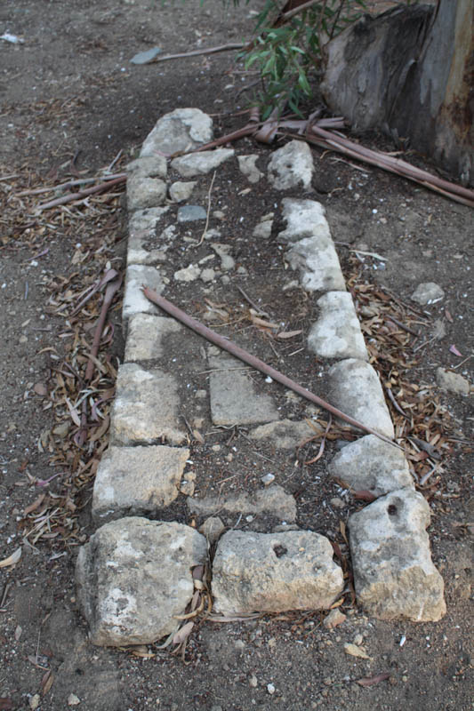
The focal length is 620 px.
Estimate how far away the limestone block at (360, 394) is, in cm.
232.0
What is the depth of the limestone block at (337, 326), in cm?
253.7
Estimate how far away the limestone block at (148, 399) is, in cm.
231.4
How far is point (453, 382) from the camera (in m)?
2.531
